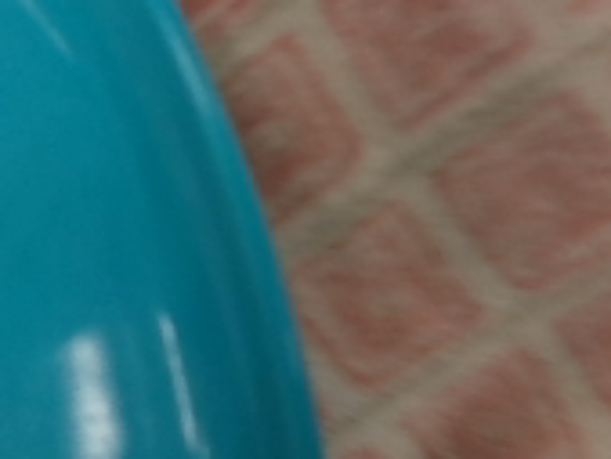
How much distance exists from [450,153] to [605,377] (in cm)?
3.1

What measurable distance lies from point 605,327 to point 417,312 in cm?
2.0

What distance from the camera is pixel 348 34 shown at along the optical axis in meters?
0.121

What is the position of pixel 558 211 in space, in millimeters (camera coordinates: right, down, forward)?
(27, -2, 119)

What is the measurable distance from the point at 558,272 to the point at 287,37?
0.129 feet

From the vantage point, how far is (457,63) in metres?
0.117

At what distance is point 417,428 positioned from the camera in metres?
0.134

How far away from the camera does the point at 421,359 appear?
130mm

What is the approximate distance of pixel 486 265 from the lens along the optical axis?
4.90 inches

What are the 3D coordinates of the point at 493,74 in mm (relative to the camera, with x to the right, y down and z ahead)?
(20, -16, 116)

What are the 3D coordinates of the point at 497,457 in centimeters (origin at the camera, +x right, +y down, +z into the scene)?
(2.2, 2.6, 13.3)

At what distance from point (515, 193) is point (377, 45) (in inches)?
0.85

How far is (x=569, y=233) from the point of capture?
4.73 inches

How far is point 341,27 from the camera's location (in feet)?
0.396

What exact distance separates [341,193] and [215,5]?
26 mm

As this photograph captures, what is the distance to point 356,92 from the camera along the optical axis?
122mm

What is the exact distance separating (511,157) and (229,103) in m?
0.033

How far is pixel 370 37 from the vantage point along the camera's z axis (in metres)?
0.120
